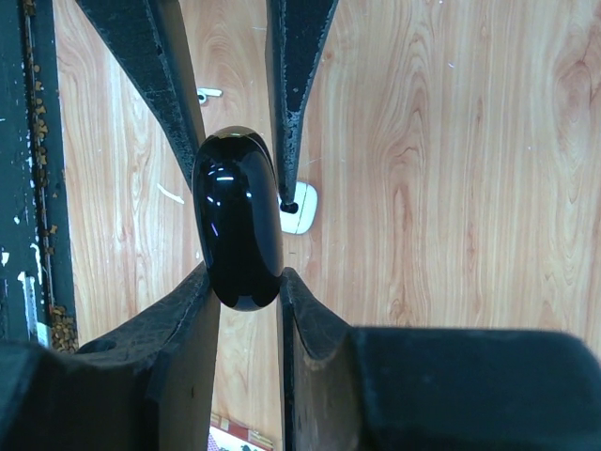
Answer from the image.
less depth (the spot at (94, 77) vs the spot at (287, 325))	spot at (287, 325)
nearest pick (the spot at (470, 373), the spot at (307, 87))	spot at (470, 373)
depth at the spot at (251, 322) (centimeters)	45.1
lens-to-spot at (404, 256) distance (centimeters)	46.1
